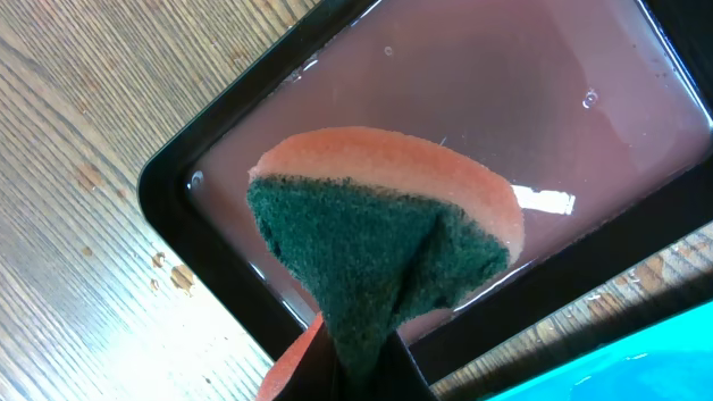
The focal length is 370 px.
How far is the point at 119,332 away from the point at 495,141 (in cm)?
28.1

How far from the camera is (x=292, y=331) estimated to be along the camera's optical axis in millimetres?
231

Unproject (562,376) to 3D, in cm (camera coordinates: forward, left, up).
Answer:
(23.3, -13.2, -11.3)

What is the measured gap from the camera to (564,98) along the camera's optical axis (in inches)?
7.67

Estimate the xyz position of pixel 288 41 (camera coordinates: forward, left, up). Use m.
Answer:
(0.172, 0.032, 0.074)

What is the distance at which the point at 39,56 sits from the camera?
221 mm

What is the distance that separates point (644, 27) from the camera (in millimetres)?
183

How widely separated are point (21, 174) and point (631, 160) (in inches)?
14.59

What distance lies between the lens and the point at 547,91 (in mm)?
195

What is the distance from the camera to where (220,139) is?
0.214m

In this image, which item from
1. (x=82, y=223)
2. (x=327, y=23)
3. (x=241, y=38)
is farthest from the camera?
(x=82, y=223)

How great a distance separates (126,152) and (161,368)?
154mm

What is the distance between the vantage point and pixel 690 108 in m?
0.189

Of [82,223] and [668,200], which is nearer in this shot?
[668,200]

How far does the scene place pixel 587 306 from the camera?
22.3 cm

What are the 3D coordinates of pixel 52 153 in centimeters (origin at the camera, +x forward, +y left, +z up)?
(23.4, 19.4, 3.0)

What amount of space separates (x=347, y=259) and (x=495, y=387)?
0.753 feet

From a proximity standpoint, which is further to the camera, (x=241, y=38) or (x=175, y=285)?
(x=175, y=285)

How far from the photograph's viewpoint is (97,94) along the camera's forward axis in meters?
0.223

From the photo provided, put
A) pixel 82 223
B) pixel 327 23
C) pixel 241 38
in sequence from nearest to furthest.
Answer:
pixel 327 23, pixel 241 38, pixel 82 223

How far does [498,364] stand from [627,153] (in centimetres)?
14.7

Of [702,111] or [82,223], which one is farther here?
[82,223]

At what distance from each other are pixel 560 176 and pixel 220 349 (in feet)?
0.798
